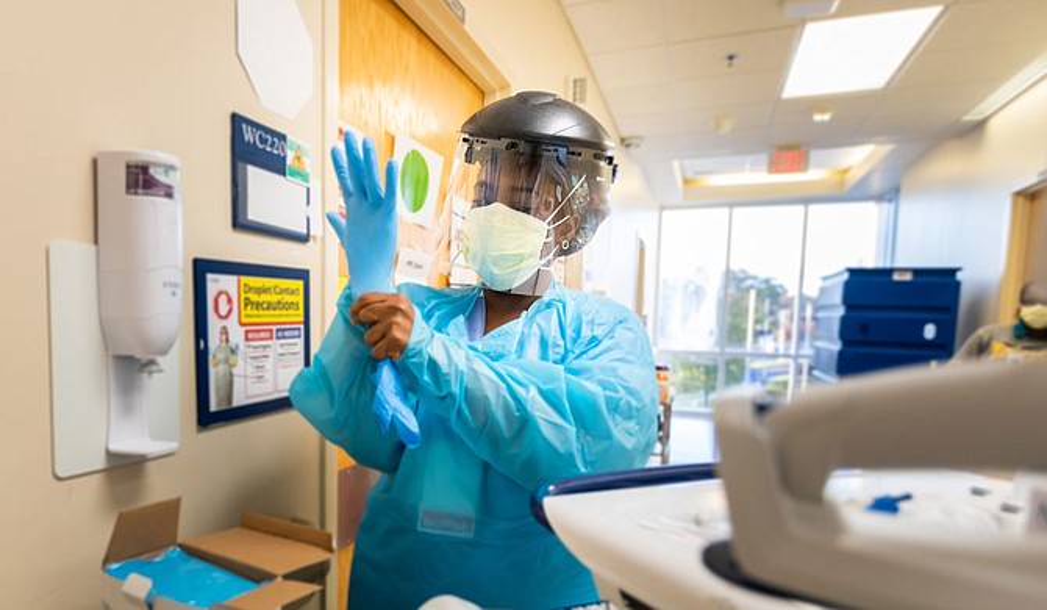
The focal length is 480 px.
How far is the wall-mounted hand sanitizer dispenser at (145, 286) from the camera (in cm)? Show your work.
Endpoints: (137, 151), (145, 458)
Real span: about 36.3 cm
Span in pixels = sqrt((145 - 137)^2 + (458 - 151)^2) = 307 px
Distance = focal length * real span / span in pixels = 480 * 36.3 / 307 = 56.8 cm
